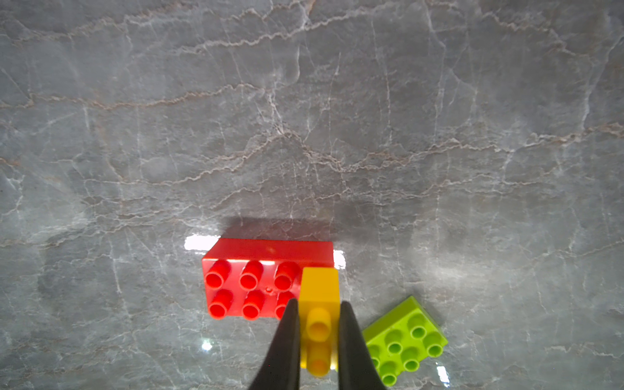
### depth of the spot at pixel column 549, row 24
about 9.6 centimeters

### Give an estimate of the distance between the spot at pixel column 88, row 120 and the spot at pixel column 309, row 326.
about 13.8 centimeters

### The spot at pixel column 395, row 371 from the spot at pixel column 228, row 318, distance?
about 10.5 centimeters

